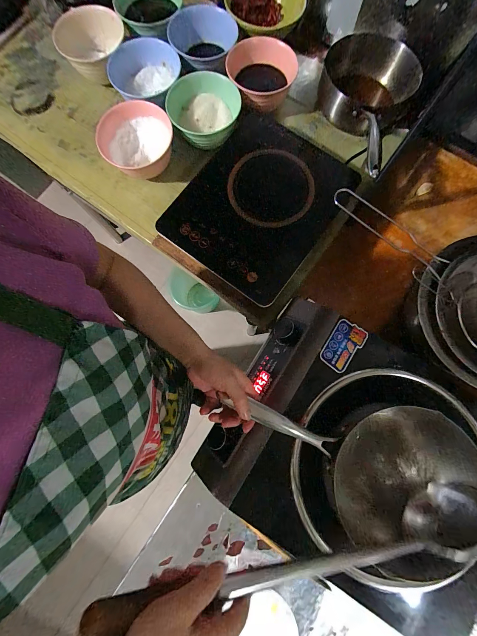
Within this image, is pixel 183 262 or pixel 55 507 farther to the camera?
pixel 183 262

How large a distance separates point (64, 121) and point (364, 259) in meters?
0.810

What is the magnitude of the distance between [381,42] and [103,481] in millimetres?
904

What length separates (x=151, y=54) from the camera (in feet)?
1.808

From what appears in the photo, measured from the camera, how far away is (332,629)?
45.6 centimetres

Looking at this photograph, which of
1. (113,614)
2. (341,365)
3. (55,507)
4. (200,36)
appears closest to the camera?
(55,507)

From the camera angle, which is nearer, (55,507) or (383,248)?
(55,507)

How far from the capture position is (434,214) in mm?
646

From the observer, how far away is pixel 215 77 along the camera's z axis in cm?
53.6

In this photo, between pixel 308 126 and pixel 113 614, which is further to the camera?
pixel 308 126

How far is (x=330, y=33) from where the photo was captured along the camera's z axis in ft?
1.954

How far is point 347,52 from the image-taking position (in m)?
0.563

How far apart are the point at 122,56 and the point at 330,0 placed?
0.461m

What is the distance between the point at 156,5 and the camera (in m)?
0.515

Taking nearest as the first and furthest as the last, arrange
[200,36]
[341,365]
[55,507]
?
[55,507]
[341,365]
[200,36]

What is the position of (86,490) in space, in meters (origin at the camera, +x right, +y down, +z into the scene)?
(-0.124, 0.141, 0.209)

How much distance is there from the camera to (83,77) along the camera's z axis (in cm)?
60.5

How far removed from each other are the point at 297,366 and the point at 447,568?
1.089 ft

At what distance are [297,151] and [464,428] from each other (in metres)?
0.595

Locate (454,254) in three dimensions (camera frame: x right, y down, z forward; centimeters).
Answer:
(38.6, -11.3, 45.9)

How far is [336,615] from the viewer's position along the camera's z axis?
0.457m

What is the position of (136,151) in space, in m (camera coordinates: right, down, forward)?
(-0.230, -0.376, 0.579)

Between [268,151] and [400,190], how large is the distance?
0.386m
